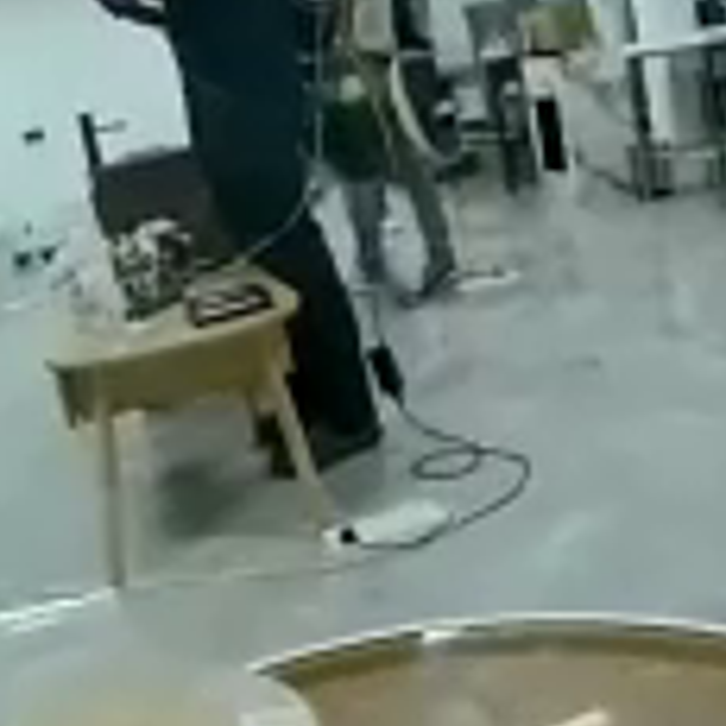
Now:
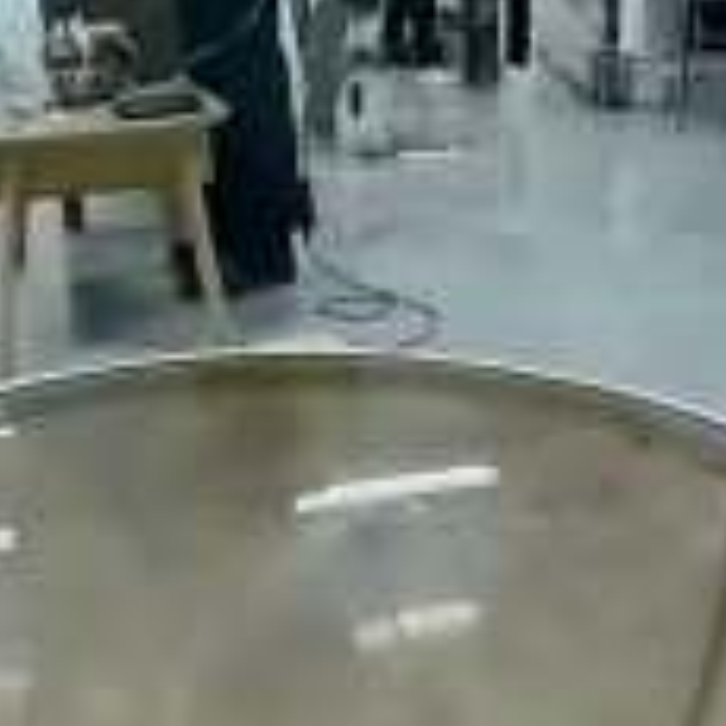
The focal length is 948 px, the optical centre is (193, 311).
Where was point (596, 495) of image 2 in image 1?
out of view
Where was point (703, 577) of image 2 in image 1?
out of view
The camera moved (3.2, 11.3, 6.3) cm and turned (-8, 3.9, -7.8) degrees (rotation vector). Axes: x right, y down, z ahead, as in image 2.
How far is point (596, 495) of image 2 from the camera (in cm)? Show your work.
In image 1: out of view, so can't triangulate
Depth ≈ 47.0 cm
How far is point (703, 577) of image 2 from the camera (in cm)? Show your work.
In image 1: out of view, so can't triangulate
Depth ≈ 43.2 cm
